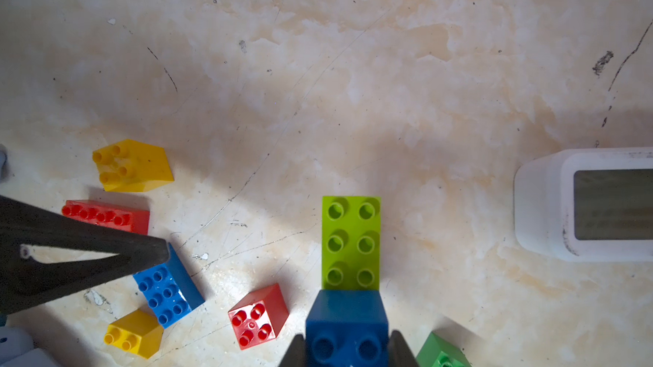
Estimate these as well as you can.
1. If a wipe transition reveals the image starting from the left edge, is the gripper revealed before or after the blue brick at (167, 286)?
after
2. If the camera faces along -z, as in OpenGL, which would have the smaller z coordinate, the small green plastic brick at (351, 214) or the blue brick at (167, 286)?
the blue brick
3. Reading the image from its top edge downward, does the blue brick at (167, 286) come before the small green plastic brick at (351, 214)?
no
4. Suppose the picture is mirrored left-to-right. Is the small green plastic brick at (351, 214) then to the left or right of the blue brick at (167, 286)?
left
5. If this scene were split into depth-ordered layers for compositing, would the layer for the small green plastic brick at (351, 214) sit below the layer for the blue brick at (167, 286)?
no
